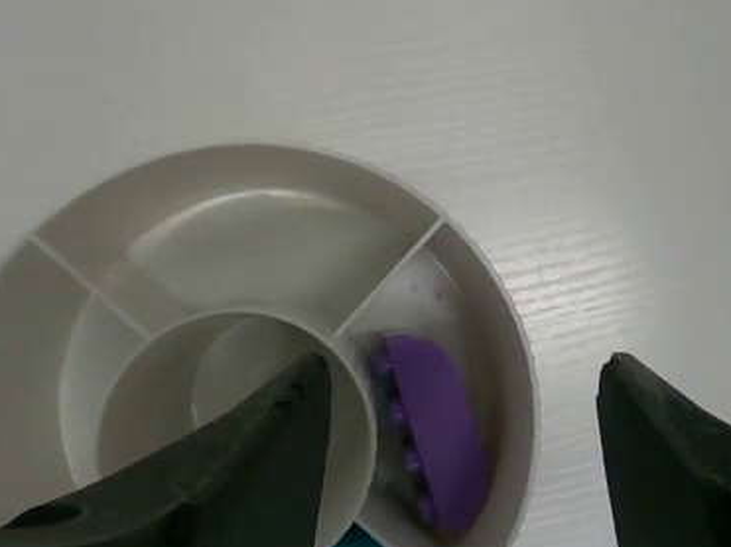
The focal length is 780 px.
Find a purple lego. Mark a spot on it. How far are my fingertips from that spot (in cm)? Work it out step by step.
Where the fingertips would meet: at (464, 373), depth ≈ 14.9 cm
Purple lego: at (446, 457), depth ≈ 23.2 cm
Ahead = object depth − fingertip depth = 23.2 − 14.9 = 8.3 cm
Right of the fingertips ≈ -0.7 cm
Down from the fingertips ≈ 3.9 cm
Total distance = √(ahead² + right² + down²) = √(8.3² + (-0.7)² + 3.9²) = 9.2 cm
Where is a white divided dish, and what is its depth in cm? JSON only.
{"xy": [213, 264], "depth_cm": 26.3}
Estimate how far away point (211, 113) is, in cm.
28.8
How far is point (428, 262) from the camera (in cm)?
27.1
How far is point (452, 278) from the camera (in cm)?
26.6
